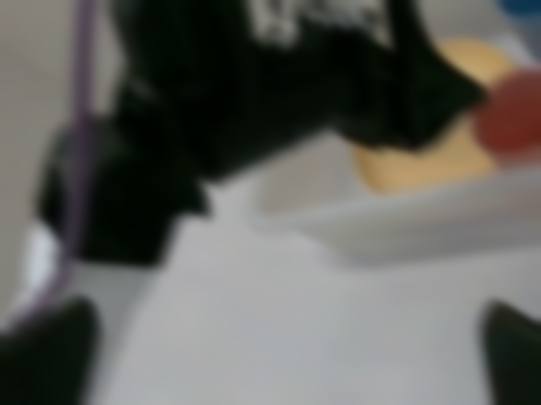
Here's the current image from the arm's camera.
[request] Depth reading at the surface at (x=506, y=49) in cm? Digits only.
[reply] 73.4
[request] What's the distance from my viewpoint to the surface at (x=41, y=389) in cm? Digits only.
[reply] 12.2
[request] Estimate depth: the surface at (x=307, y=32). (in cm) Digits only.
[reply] 38.3
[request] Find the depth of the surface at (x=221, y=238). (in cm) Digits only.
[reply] 90.2
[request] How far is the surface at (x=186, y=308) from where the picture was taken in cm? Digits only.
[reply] 88.0
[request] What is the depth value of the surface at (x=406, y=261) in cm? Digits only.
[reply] 69.0
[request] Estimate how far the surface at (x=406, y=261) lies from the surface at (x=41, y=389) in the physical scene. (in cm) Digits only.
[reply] 59.9
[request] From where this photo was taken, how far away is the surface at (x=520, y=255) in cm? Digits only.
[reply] 60.9
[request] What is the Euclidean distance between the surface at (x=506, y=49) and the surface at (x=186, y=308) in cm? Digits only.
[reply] 51.4
